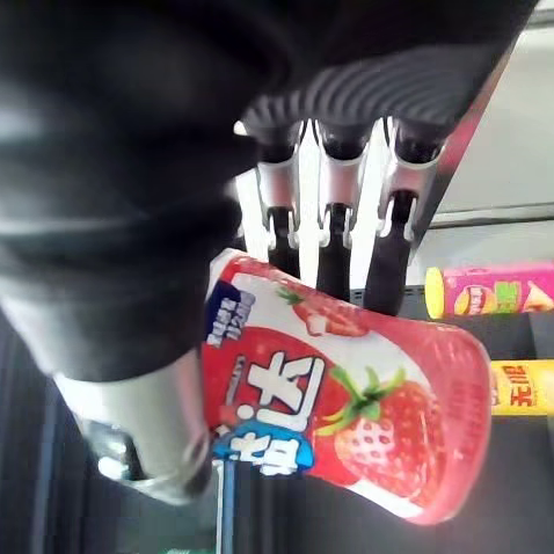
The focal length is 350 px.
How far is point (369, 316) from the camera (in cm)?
10.7
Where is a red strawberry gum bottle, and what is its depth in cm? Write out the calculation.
Pixel: (369, 402)
Edges: (308, 473), (365, 310)
Apparent size = sqrt((365 - 308)^2 + (473 - 310)^2) = 173 px
Real size ≈ 4.9 cm
Depth = focal length * real size / apparent size = 350 * 4.9 / 173 = 9.9 cm
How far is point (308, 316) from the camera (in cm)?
10.1
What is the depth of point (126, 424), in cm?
7.1
